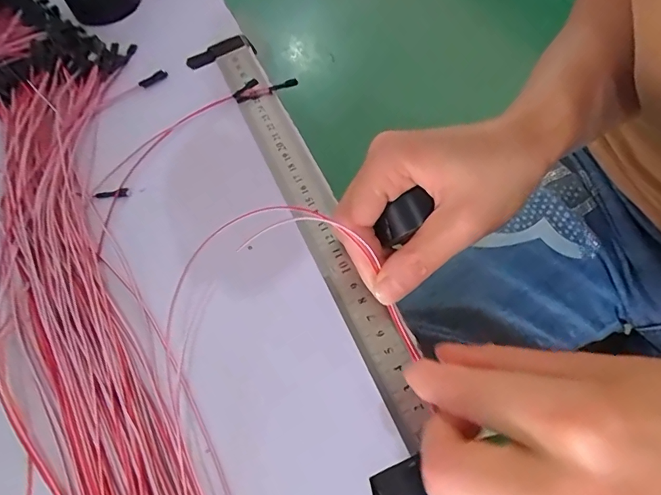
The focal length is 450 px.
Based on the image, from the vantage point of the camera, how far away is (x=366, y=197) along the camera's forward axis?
0.216 metres

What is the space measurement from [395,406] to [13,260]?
0.223 m

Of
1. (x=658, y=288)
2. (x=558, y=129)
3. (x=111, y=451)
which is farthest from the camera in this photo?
(x=658, y=288)

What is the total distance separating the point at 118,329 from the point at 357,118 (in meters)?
1.905

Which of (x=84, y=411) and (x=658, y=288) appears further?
(x=658, y=288)

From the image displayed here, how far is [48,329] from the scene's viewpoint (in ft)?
0.767

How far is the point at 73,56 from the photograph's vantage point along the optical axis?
0.342m

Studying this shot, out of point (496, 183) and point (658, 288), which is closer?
point (496, 183)

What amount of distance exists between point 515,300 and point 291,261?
206 mm

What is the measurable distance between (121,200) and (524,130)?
235 mm

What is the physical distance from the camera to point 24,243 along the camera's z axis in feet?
0.846

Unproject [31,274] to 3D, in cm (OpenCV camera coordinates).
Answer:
(-16.5, 1.5, 24.7)

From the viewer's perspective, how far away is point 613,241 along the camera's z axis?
0.368m

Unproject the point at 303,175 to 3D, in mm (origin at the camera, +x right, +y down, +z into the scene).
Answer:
(-17, -45, 282)

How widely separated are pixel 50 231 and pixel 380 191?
190 mm

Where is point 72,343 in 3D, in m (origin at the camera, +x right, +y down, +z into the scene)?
(-0.131, 0.049, 0.229)

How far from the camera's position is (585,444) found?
0.127 m

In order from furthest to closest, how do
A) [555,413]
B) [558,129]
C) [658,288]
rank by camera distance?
1. [658,288]
2. [558,129]
3. [555,413]

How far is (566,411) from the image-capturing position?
132 mm

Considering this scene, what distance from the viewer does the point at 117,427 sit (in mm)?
206

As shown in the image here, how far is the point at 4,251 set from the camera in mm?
256

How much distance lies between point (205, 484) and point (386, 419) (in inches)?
3.27

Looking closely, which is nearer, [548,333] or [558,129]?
[558,129]
